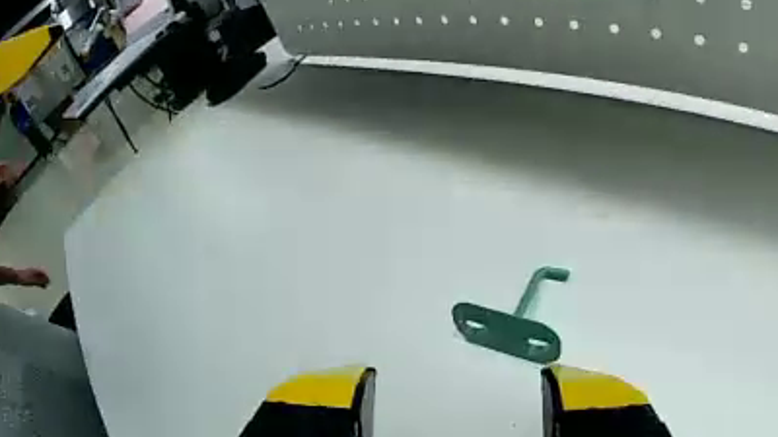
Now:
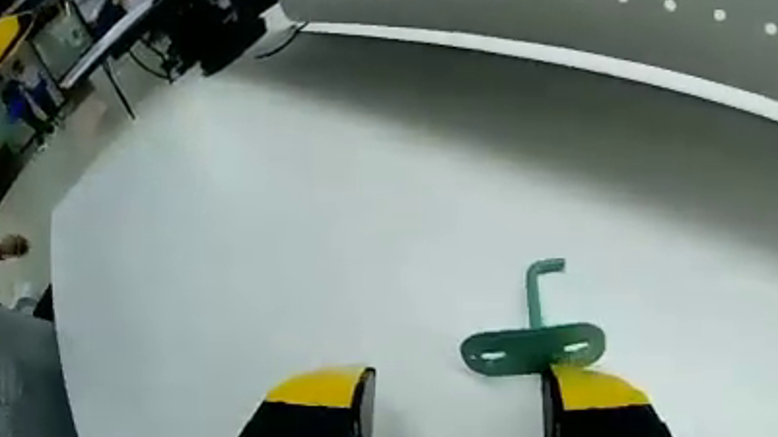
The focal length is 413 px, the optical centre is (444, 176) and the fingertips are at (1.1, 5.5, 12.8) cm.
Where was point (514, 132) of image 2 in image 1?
[509, 146]
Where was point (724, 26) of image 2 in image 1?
[703, 49]
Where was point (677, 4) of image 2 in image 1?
[662, 33]
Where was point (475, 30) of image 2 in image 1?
[469, 60]
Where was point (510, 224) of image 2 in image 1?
[506, 231]
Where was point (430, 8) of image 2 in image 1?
[424, 41]
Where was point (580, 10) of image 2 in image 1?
[568, 40]
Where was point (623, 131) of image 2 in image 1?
[608, 141]
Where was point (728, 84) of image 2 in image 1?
[706, 97]
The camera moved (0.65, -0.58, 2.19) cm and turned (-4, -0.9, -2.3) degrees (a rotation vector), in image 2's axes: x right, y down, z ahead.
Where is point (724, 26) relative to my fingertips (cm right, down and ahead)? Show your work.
Match in image 1: (703, 49)
Lens distortion: too large to triangulate
Depth: about 15.2 cm
Right of the camera: about 13.1 cm
Down from the camera: about -7.1 cm
Offset = (right, down, depth) - fingertips = (13.1, -7.1, 15.2) - (1.1, 5.5, 12.8) = (12.0, -12.6, 2.4) cm
Between the fingers? no
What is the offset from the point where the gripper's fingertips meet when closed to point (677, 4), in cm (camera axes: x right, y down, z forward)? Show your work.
Match in image 1: (662, 33)
Lens distortion: too large to triangulate
Depth: about 16.2 cm
Right of the camera: about 11.1 cm
Down from the camera: about -8.2 cm
Offset = (right, down, depth) - fingertips = (11.1, -8.2, 16.2) - (1.1, 5.5, 12.8) = (10.0, -13.7, 3.4) cm
Between the fingers? no
